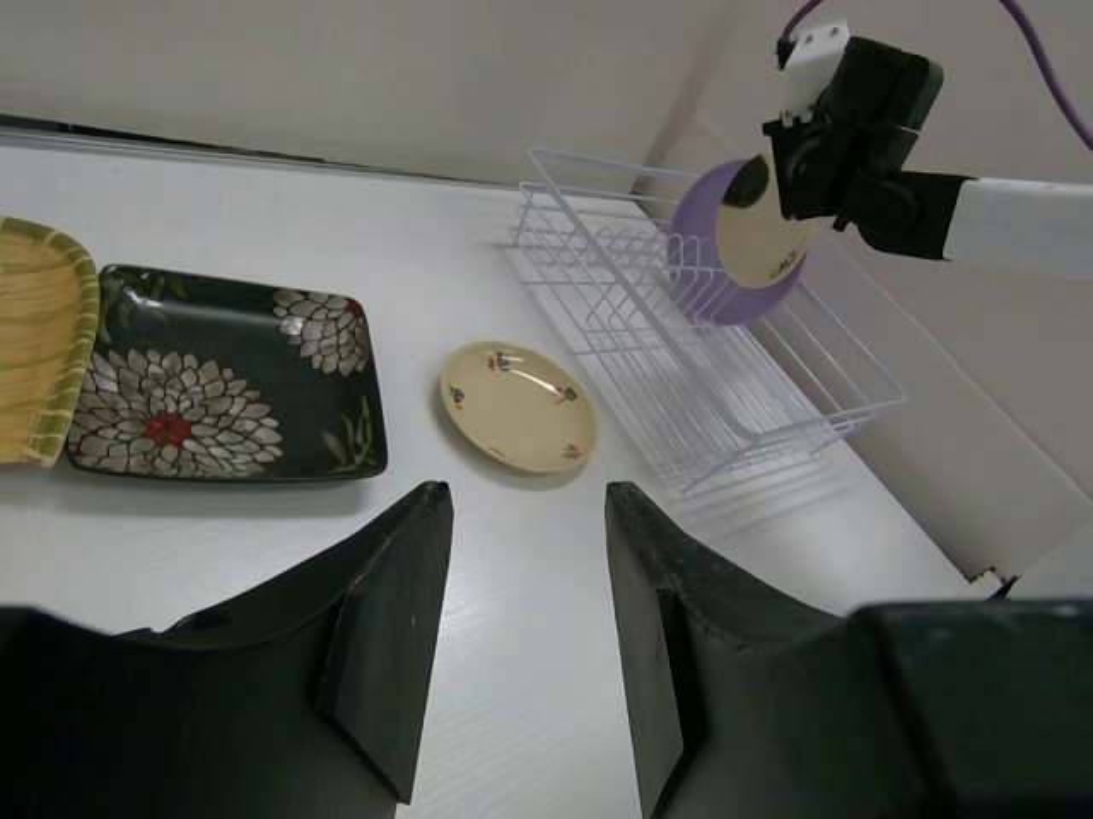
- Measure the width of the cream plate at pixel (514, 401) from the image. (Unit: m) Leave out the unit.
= 0.149
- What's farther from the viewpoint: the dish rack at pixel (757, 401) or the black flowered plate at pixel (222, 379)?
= dish rack
